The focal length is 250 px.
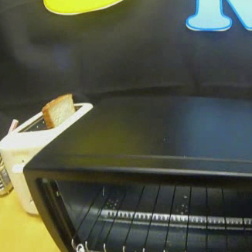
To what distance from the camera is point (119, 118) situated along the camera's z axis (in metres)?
0.299

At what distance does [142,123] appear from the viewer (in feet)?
0.897

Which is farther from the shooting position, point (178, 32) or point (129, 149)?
point (178, 32)

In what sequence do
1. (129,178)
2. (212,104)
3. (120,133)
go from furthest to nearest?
1. (212,104)
2. (120,133)
3. (129,178)

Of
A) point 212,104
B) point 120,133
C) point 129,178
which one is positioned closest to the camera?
point 129,178

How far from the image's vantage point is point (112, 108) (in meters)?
0.346

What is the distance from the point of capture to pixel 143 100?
0.373 meters

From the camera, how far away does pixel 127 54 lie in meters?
0.616

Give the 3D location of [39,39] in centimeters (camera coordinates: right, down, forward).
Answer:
(-25.9, -30.2, 64.4)

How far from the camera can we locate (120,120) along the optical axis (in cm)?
29.3

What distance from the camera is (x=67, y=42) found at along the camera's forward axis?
63.4 cm

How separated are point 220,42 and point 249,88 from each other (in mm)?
155

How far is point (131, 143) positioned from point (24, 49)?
612mm

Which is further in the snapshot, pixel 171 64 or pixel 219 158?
pixel 171 64

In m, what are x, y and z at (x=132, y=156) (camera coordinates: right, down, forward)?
(0.005, 0.028, 0.199)

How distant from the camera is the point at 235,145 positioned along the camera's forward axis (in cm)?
20.2

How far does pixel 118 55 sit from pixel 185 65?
16.8 cm

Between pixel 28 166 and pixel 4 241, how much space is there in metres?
0.259

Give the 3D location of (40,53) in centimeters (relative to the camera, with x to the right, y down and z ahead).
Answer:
(-25.0, -25.0, 65.7)

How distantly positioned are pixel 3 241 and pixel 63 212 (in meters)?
0.230

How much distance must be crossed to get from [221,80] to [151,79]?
171 millimetres

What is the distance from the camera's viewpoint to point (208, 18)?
54.3 cm

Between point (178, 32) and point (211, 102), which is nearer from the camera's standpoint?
point (211, 102)
